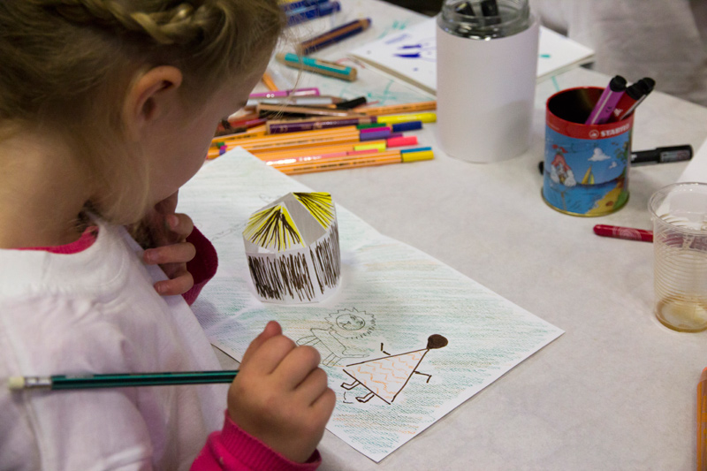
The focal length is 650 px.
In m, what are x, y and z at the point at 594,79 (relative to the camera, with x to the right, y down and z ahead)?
(0.35, -0.23, 0.95)

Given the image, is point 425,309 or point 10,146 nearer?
point 10,146

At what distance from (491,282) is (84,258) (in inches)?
14.8

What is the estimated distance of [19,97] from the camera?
15.4 inches

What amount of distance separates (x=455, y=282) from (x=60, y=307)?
1.21ft

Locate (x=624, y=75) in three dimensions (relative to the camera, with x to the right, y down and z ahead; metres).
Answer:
(0.47, -0.28, 1.13)

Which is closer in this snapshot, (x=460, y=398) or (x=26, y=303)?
(x=26, y=303)

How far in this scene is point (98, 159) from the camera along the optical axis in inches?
17.1

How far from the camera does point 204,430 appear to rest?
516 mm

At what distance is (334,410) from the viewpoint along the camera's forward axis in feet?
1.70

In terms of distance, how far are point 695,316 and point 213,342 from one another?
427 millimetres

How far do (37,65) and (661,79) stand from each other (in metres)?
1.08

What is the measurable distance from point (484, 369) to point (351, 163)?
0.38 meters

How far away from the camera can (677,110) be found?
86 centimetres

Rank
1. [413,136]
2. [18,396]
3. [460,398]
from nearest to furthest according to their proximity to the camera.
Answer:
[18,396]
[460,398]
[413,136]

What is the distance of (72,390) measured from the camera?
1.26 feet

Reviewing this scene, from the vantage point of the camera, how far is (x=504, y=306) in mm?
597

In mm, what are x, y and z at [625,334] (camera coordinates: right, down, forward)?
(236, 86, 562)

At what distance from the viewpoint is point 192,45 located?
0.40 m

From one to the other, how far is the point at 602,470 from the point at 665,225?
214mm

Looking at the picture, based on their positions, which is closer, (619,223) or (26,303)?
(26,303)

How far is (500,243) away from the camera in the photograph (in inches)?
26.9

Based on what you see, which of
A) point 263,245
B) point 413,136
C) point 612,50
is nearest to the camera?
point 263,245
